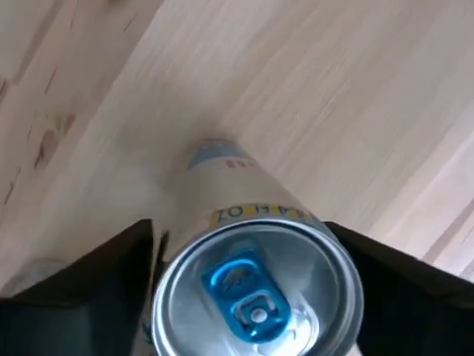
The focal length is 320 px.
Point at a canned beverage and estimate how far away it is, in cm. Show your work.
Location: (260, 291)
Endpoints: (173, 247), (342, 247)
Size in the image = 342 - 173 = 169 px
Actual size ≈ 4.1 cm
Depth = focal length × actual size / size in the image = 320 × 4.1 / 169 = 7.8 cm
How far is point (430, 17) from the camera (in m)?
0.195
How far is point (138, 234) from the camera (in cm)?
8.9
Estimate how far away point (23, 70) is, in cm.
22.0
